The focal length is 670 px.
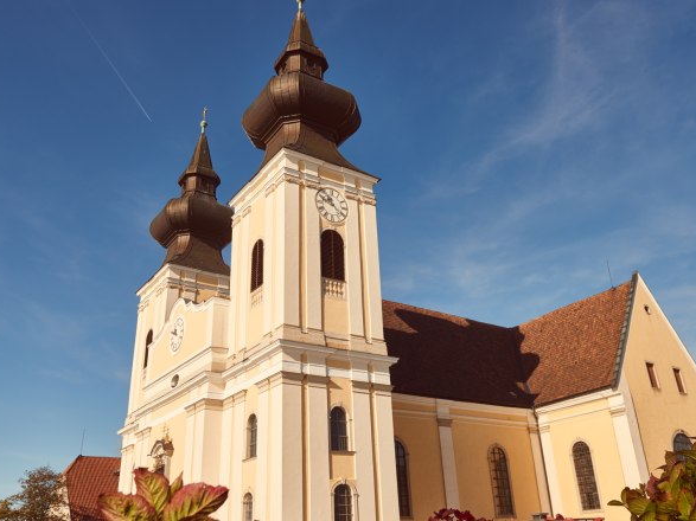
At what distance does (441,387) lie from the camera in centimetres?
2389

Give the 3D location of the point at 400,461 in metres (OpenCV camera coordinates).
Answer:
(1.66, 6.40, 21.29)

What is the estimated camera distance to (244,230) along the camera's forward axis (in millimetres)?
22819

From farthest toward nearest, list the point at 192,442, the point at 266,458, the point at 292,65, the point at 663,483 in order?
the point at 292,65 → the point at 192,442 → the point at 266,458 → the point at 663,483

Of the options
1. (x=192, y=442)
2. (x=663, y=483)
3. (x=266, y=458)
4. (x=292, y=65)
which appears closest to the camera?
(x=663, y=483)

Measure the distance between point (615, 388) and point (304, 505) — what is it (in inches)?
479

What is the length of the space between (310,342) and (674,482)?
1563 cm

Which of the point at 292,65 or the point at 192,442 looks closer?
the point at 192,442

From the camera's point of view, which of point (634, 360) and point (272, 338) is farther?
point (634, 360)

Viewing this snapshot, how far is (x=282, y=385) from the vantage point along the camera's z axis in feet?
58.5

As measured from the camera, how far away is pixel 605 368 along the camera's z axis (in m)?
24.1

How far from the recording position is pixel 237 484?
1921cm

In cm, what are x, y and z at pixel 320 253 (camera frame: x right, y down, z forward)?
(-84, -20, 2047)

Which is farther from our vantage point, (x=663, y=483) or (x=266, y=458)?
(x=266, y=458)

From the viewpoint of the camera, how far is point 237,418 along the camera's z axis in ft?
65.4

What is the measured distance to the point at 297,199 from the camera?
2073 centimetres

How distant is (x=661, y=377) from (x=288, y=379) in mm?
14964

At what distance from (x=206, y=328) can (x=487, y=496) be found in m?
11.2

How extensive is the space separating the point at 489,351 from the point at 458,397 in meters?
5.03

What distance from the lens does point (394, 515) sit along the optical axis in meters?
18.0

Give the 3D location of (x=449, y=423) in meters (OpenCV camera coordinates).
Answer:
(3.49, 5.59, 22.92)

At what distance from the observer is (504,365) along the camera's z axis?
1104 inches

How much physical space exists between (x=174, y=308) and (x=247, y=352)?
6.59 m
